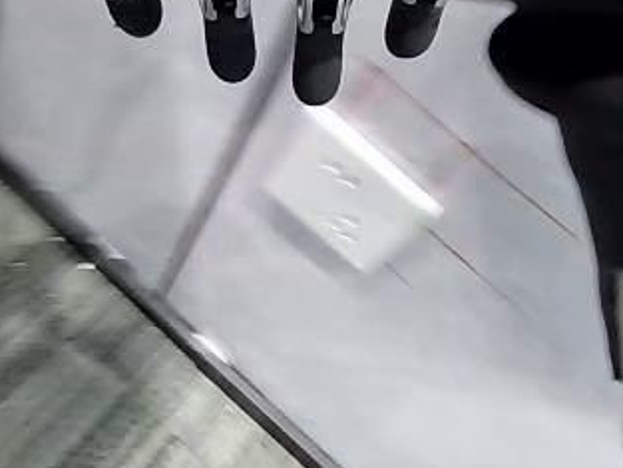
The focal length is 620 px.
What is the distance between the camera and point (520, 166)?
270mm

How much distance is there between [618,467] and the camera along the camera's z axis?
1.175 feet

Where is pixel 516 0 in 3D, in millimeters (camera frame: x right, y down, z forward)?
(20, -23, 60)

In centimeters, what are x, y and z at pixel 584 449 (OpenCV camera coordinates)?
(15.3, 12.1, 36.2)

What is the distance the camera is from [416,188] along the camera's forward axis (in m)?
0.306

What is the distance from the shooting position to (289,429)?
556 millimetres

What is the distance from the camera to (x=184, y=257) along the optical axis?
0.479 metres

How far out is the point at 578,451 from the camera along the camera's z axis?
1.203 feet

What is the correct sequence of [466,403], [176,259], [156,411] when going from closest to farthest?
[466,403], [176,259], [156,411]

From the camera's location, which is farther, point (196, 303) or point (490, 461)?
point (196, 303)

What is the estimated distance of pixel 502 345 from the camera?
1.132 feet

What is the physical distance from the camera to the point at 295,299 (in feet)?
1.405

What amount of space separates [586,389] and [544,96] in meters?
0.308

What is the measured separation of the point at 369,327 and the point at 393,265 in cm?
6.4

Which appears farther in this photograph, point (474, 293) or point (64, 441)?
point (64, 441)

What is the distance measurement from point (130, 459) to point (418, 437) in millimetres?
271

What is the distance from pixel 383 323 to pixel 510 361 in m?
0.078

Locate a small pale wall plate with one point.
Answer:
(349, 198)
